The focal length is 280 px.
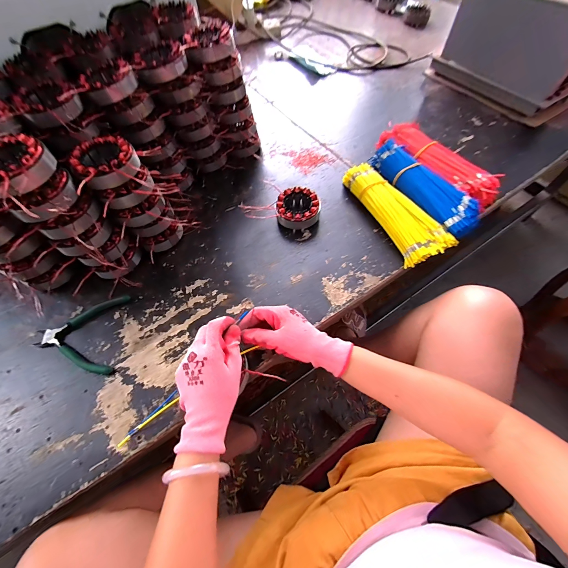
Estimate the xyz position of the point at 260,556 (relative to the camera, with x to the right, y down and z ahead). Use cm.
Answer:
(-3.1, 36.1, 37.1)

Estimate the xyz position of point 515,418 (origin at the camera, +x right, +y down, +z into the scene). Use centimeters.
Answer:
(24.0, 13.9, 29.0)

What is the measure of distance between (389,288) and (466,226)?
61.2 cm

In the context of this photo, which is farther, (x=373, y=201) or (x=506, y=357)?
(x=373, y=201)

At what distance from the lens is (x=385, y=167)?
0.570 meters

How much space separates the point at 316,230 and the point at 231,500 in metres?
0.778

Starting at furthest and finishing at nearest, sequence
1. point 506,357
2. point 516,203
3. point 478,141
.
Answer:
point 516,203
point 478,141
point 506,357

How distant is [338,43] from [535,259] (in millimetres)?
1155

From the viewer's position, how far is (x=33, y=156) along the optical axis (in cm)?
34.4

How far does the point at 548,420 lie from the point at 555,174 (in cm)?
89.7

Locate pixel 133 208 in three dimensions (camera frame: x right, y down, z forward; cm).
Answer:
(-24.2, -12.1, 45.1)

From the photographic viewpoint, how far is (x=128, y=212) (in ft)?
1.469

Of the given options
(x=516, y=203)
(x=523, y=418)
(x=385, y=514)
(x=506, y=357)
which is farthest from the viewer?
(x=516, y=203)

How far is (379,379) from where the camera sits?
35.0 centimetres

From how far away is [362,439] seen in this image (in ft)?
1.678

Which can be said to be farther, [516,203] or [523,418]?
[516,203]

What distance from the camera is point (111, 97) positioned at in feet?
1.431

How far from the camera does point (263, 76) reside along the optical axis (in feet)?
2.885

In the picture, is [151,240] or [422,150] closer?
[151,240]

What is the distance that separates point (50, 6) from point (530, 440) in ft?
3.067

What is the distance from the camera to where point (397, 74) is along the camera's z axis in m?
0.821

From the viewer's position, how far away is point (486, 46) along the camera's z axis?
2.236 feet

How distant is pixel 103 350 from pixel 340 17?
1335mm
